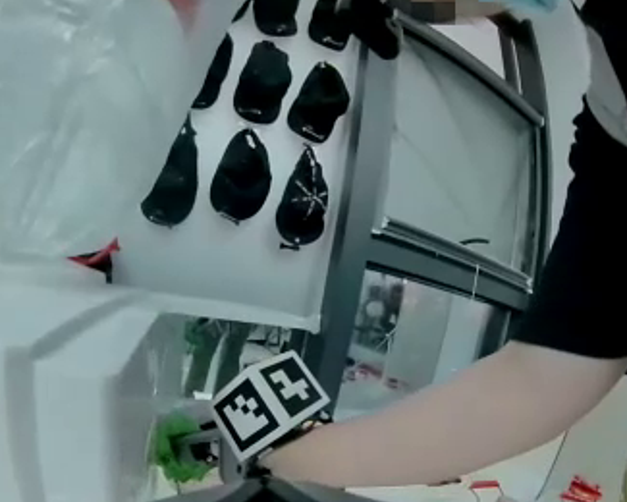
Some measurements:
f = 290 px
Q: Depth of the cloth located at (x=174, y=446) from the viewer? Roughly is fine. Answer in a sentence.
A: That's 11 inches.
Q: What's the camera depth reading for the spot at (x=408, y=244)? Roughly is fine. Tell me briefly.
A: Close to 34 inches.
Q: If I'm looking through this camera, how far away is the spot at (x=220, y=161)? Roughly is fine. Answer in a sentence.
A: The camera is 28 inches from the spot at (x=220, y=161).
Q: Compute the depth difference, the spot at (x=475, y=107) minus the spot at (x=118, y=221). Roughly is fine. Answer in a sentence.
A: It's 34 inches farther away.
Q: For this image, determine the depth of the spot at (x=408, y=234). Roughly is fine. Tell me briefly.
A: Somewhere near 33 inches.
